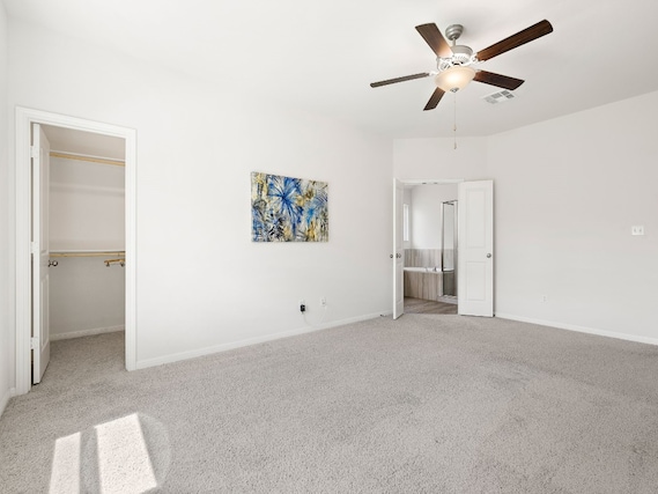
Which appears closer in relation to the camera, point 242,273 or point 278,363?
point 278,363

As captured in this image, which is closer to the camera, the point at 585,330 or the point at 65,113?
the point at 65,113

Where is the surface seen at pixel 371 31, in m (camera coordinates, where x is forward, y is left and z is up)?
(2.56, -0.34, 1.66)

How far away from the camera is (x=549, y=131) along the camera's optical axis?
14.1 feet

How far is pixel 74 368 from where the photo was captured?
9.89 ft

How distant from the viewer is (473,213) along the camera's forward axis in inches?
197

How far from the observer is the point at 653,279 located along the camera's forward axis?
3518mm

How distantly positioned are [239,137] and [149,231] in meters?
1.34

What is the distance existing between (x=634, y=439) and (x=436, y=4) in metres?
2.93

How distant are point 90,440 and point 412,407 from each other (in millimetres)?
1903

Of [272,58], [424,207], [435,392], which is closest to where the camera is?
[435,392]

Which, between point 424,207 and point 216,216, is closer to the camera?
point 216,216

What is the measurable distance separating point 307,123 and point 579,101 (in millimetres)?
3194

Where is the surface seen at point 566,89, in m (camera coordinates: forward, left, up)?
(3.42, -2.53, 1.67)

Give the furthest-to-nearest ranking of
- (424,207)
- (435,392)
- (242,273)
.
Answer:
(424,207), (242,273), (435,392)

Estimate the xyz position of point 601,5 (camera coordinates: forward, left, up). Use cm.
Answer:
(220, -188, 166)

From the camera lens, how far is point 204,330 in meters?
3.38

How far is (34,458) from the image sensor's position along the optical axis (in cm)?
177

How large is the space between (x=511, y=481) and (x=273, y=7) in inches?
123

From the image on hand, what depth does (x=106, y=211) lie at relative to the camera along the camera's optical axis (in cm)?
428

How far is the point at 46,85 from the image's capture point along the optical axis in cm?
265

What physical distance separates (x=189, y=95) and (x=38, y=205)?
1.57 metres

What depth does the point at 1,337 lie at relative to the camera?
2.33 metres
